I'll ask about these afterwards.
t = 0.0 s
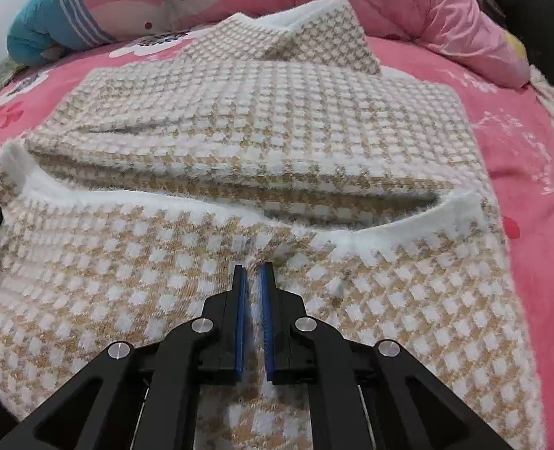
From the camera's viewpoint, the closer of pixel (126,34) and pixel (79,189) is pixel (79,189).
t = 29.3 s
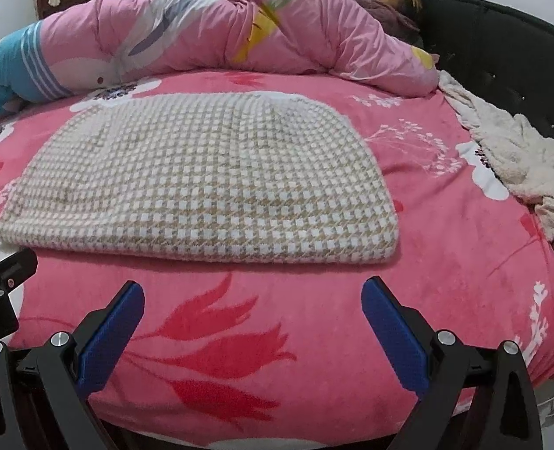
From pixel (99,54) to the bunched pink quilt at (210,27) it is 31 cm.
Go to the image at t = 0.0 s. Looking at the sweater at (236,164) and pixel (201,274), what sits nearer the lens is pixel (201,274).
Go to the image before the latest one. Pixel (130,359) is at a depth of 6 cm.
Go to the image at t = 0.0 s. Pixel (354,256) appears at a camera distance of 12 cm.
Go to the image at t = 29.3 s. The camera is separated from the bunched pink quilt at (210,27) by 51 cm.
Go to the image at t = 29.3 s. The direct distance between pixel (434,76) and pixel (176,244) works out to 77 cm.
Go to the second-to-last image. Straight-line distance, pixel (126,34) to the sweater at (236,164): 63 cm.
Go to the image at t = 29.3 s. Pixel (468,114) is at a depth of 50 cm.
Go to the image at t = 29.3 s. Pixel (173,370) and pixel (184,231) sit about 11 cm from each other.
